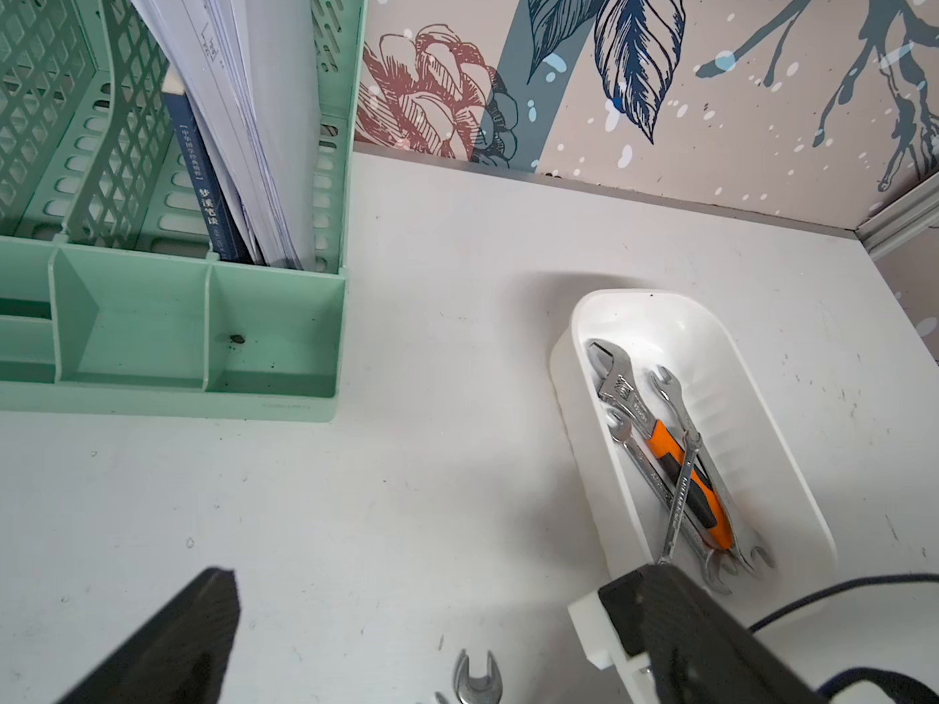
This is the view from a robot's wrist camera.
the adjustable wrench at x=618, y=381 left or right of hand ... Right.
axial distance tip to the adjustable wrench at x=618, y=381 ... 0.29 m.
